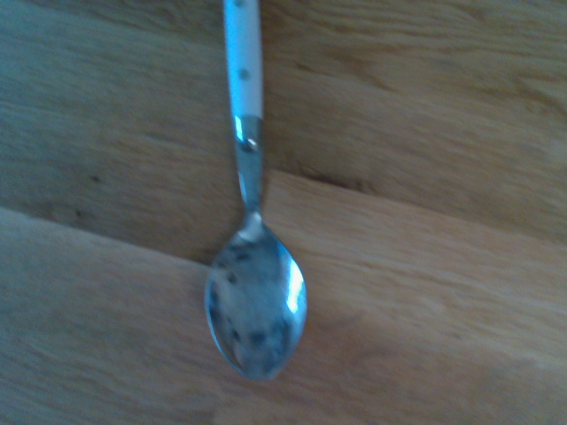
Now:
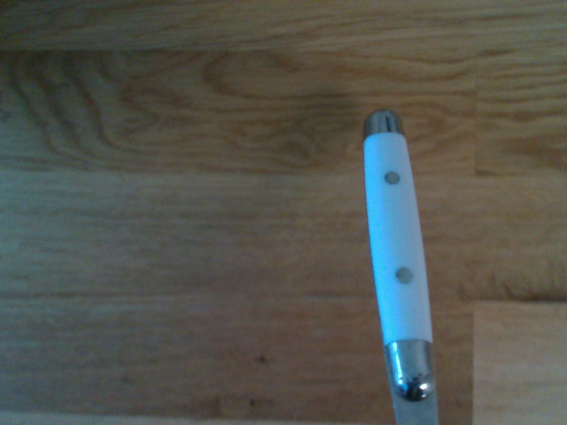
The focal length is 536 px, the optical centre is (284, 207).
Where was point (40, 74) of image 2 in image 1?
out of view
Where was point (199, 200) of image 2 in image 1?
[82, 39]
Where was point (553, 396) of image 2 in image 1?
[311, 255]
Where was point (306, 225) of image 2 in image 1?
[159, 78]
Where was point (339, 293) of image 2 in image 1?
[170, 137]
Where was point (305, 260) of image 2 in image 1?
[150, 105]
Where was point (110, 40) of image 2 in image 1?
out of view
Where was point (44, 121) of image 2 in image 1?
out of view
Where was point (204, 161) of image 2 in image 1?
[93, 9]
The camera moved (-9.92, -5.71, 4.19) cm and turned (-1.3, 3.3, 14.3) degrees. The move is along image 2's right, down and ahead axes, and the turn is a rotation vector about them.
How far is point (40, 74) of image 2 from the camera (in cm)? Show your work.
Match in image 1: out of view, so can't triangulate
Depth by eye ~ 22.6 cm
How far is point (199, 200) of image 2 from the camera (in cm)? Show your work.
Match in image 1: (82, 39)
Lens distortion: small
Without the rotation = (82, 39) rotated by (1.3, -3.3, -14.3) degrees = (6, 82)
Shift in x = 6 - 199 = -193 px
Pixels from centre = 6 - 284 = -278 px
Depth = (focal length * move right - pixels from centre * move ahead) / shift = (536 * (-9.92) - (-278) * 4.19) / (-193) = (-5317.12 - (-1164.82)) / (-193) = -4152.3 / (-193) = 21.5 cm
